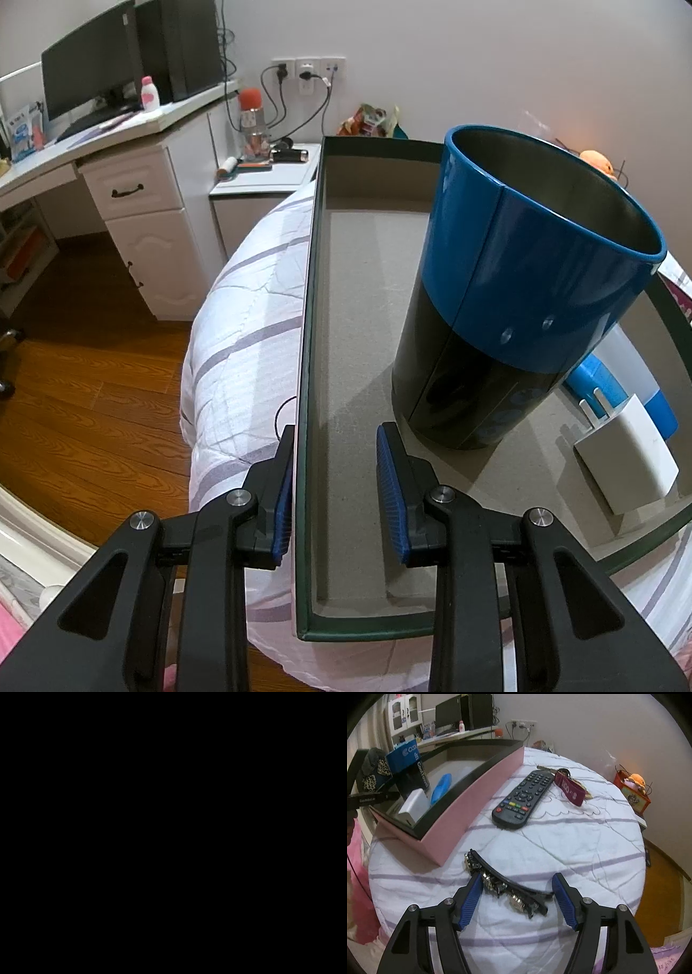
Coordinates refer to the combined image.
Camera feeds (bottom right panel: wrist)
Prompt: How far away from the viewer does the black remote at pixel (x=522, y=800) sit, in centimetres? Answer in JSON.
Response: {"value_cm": 16.9}

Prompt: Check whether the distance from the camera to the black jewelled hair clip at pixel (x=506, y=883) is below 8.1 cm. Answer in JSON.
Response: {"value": false}

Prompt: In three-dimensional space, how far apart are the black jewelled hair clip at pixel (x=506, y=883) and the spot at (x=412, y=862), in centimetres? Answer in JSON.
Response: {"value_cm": 11.3}

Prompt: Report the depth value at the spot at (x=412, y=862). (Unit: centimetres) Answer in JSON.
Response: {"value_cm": 11.7}

